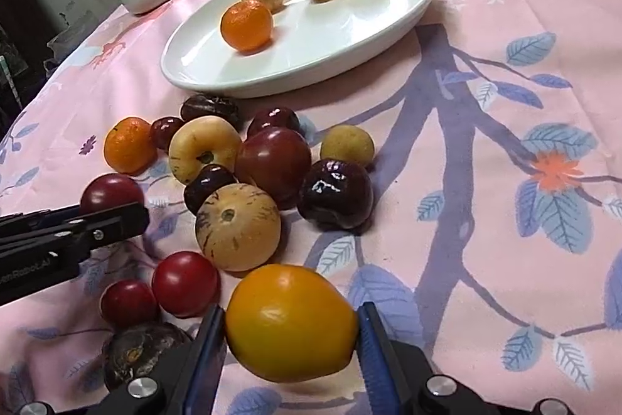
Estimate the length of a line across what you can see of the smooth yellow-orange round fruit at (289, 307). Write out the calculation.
Actual size ≈ 3.5 cm
Endpoints: (287, 264), (295, 382)
Size in the image = √((295 − 287)² + (382 − 264)²) = 118 px
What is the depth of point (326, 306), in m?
0.108
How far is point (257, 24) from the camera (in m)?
0.298
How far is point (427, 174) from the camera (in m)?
0.189
